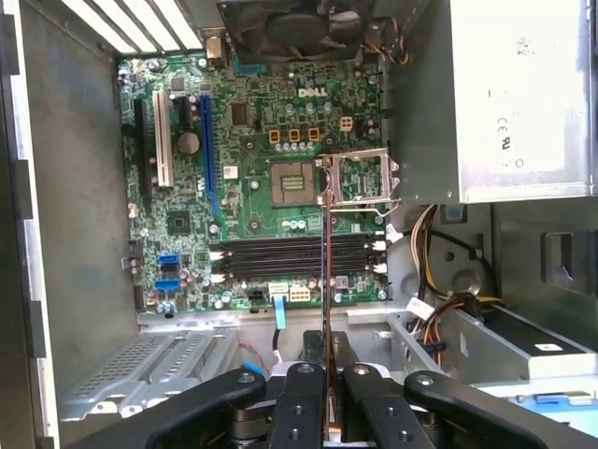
Q: distance camera the sheet-metal ledge @ [187, 317]
(Unit: inches) Just the number.
A: 14
Q: Say the depth of the point at [394, 202]. (Unit: inches) Just the number.
A: 13
Q: Could you tell me how far apart the sheet-metal ledge @ [187, 317] and the CPU socket @ [359, 178] really are (inches)? Just the number.
A: 9
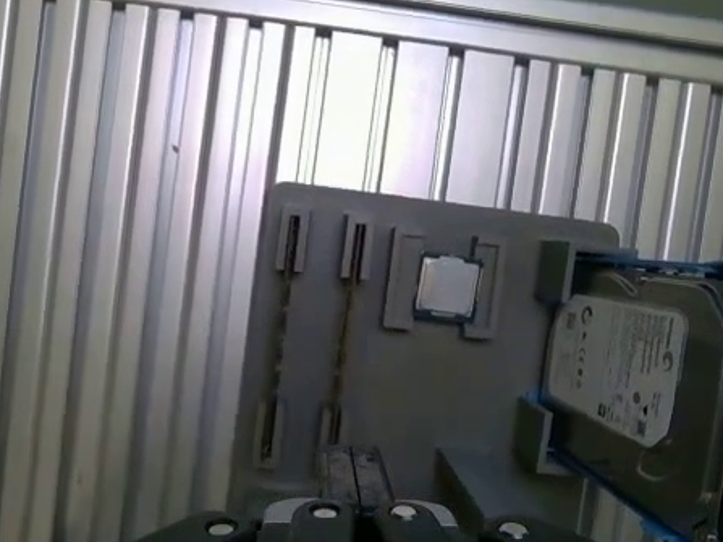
Q: distance camera the ram @ [345, 330]
(Unit: inches) Just the number.
A: 14
Q: Say the depth of the silver hard drive @ [634, 374]. (Unit: inches) Just the number.
A: 12
Q: Could you tell me how far apart the point at [458, 29] and the ram @ [345, 330] really are (inches)? Just the number.
A: 7
